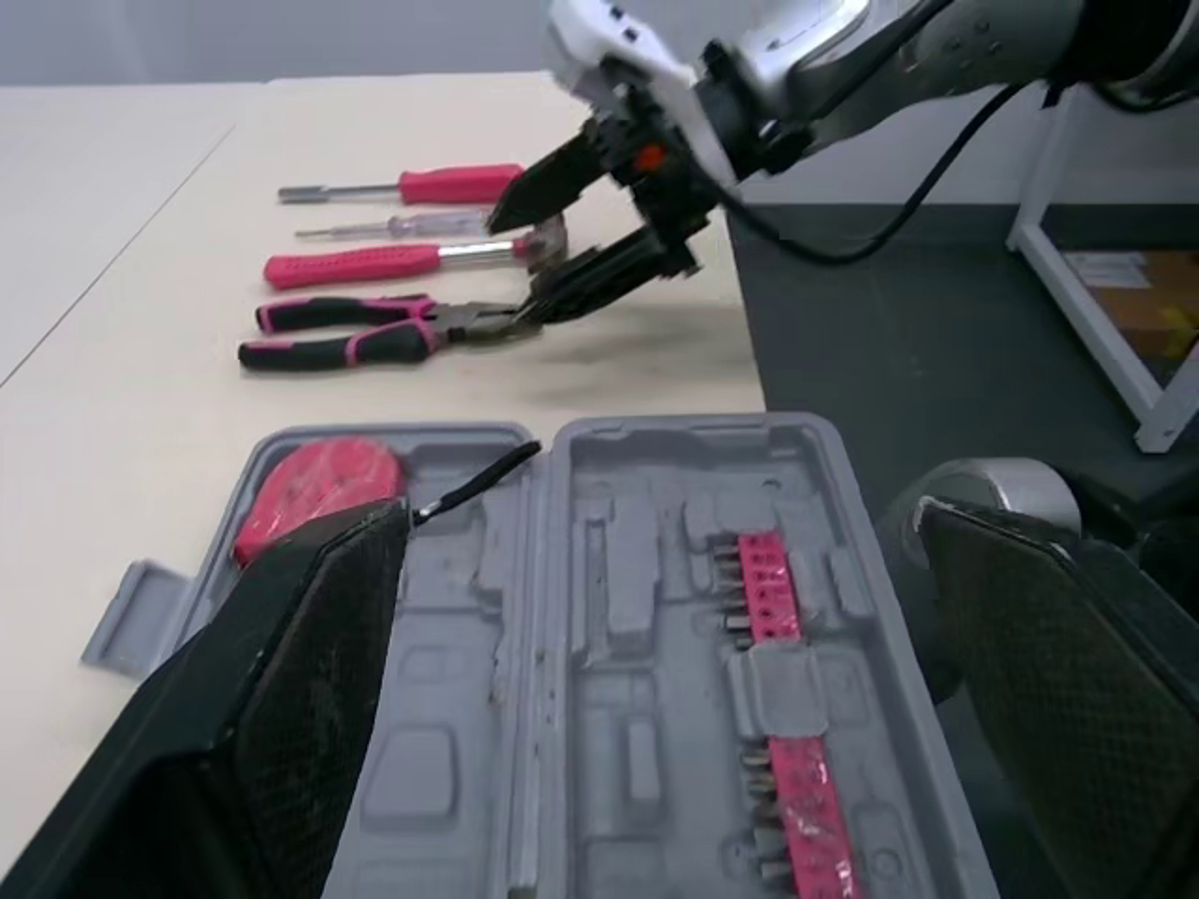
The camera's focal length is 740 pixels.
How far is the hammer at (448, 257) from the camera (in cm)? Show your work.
Physical size ≈ 17.4 cm
Edge pixels: (272, 284), (567, 240)
Size in the image = √((567 − 272)² + (284 − 240)²) = 298 px
Distance from the camera = focal length × physical size / size in the image = 740 × 17.4 / 298 = 43.2 cm
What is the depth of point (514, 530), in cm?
27.9
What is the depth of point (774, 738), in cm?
21.9
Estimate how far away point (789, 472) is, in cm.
31.1
